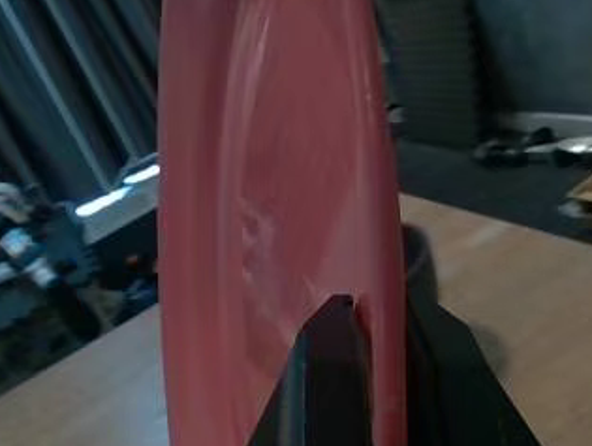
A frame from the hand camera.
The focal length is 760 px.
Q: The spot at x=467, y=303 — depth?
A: about 404 mm
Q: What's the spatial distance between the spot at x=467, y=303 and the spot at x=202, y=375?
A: about 231 mm
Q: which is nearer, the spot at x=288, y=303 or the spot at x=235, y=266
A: the spot at x=288, y=303
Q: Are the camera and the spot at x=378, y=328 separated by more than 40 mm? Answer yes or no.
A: yes
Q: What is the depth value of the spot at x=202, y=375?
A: about 203 mm
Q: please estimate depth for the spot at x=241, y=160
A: about 179 mm
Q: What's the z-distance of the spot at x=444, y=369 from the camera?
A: about 76 mm
